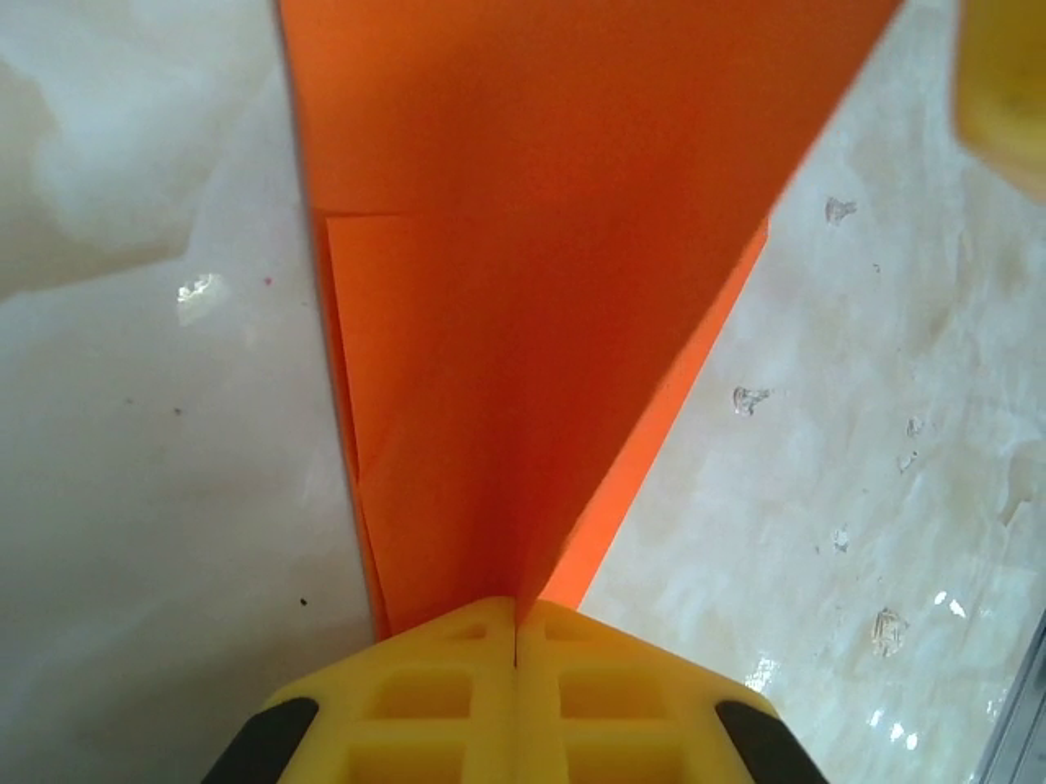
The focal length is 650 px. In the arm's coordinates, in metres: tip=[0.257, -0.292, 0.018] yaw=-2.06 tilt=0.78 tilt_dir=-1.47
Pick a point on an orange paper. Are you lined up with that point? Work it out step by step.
Orange paper: at (546, 178)
Spot straight below the gripper: (501, 623)
Error right in the picture ≈ 0.006 m
Error up in the picture ≈ 0.067 m
Picture right, in the arm's axes = (cos(yaw), sin(yaw)) = (cos(-2.06), sin(-2.06)) = (-0.470, -0.883)
Picture up, in the arm's axes = (-sin(yaw), cos(yaw)) = (0.883, -0.470)
Move = error right · picture right + error up · picture up = 0.006 · (-0.470, -0.883) + 0.067 · (0.883, -0.470) = (0.056, -0.037) m
Target = tip + move = (0.257, -0.292) + (0.056, -0.037) = (0.313, -0.329) m
Distance to move = √(0.056² + (-0.037)²) = 0.067 m
Lined up (within 0.02 m)? 0.067 ≥ 0.02, so no
